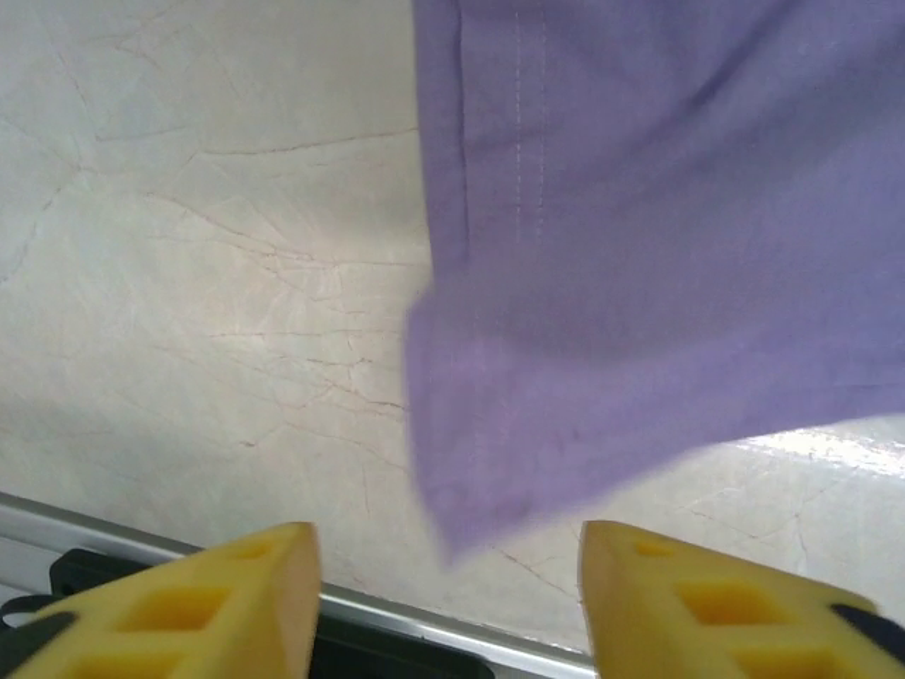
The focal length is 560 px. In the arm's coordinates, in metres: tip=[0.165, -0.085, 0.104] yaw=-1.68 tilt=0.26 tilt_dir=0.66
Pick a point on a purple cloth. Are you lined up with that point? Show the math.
Purple cloth: pixel (665, 180)
Spot straight below the gripper: (497, 378)
Error right in the picture ~ 0.045 m
Error up in the picture ~ 0.060 m
Picture right, in the arm's axes = (cos(yaw), sin(yaw)) = (cos(-1.68), sin(-1.68)) = (-0.109, -0.994)
Picture up, in the arm's axes = (-sin(yaw), cos(yaw)) = (0.994, -0.109)
Move = error right * picture right + error up * picture up = 0.045 * (-0.109, -0.994) + 0.060 * (0.994, -0.109) = (0.055, -0.051) m
New position = tip + move = (0.165, -0.085) + (0.055, -0.051) = (0.220, -0.136) m
Distance to move = sqrt(0.055**2 + (-0.051)**2) = 0.075 m
Lined up (within 0.02 m)? 0.075 >= 0.02, so no
